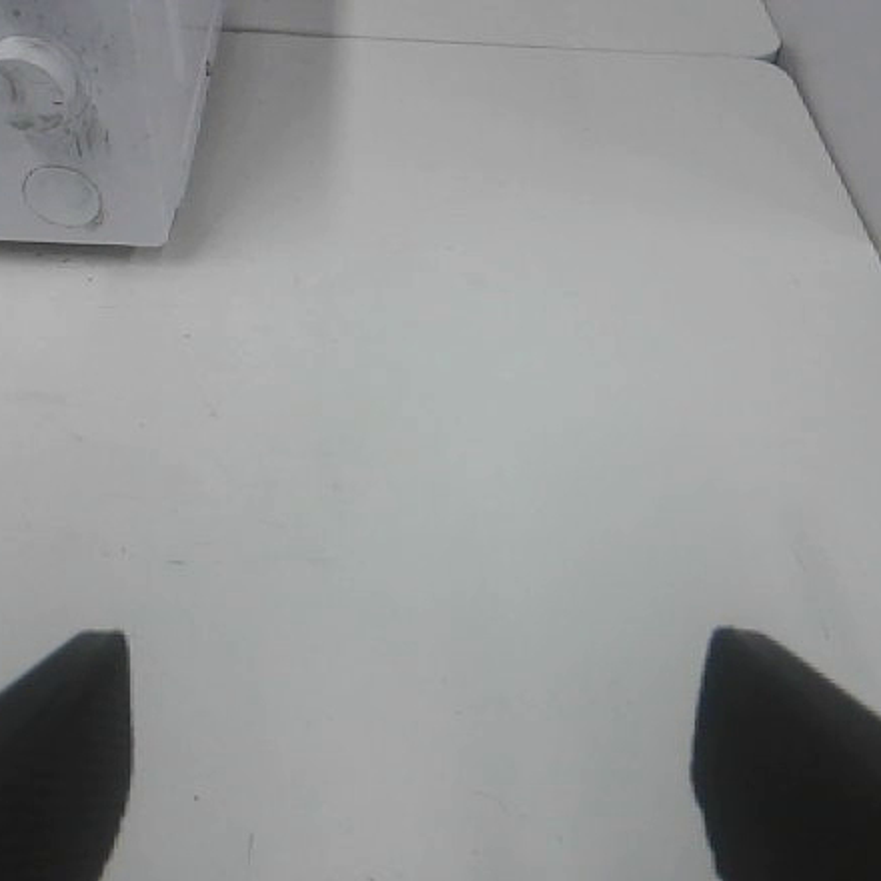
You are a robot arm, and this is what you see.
how wide the round door button located at (61, 195) is?
[A] 0.036 meters
[B] 0.060 meters
[A]
For this image, determine the depth of the round door button located at (61, 195).
[A] 0.223 meters
[B] 1.034 meters
[C] 0.480 meters
[C]
